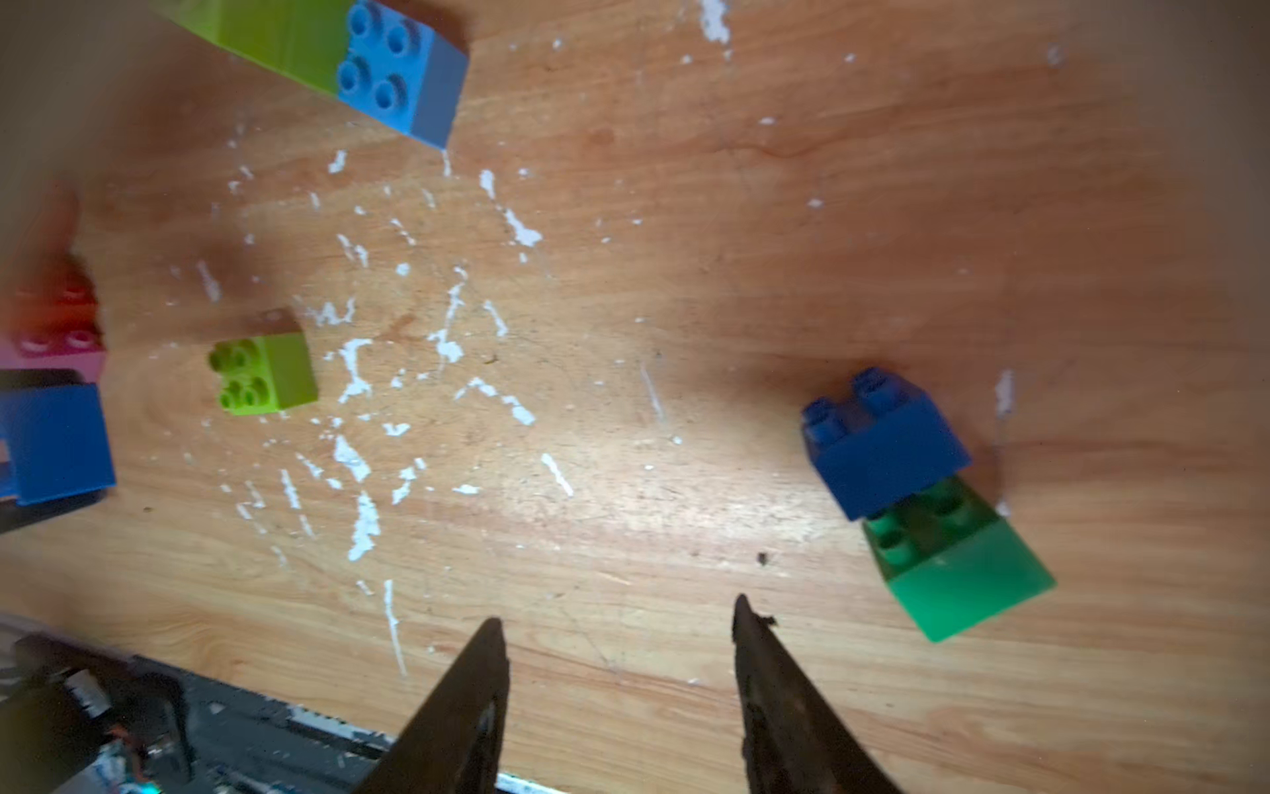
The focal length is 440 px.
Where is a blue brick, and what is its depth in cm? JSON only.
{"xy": [884, 448], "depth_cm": 11.2}
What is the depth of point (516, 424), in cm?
18.2
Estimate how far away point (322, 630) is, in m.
0.243
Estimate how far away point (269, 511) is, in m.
0.239
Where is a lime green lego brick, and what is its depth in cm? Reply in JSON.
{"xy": [288, 34], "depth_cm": 14.1}
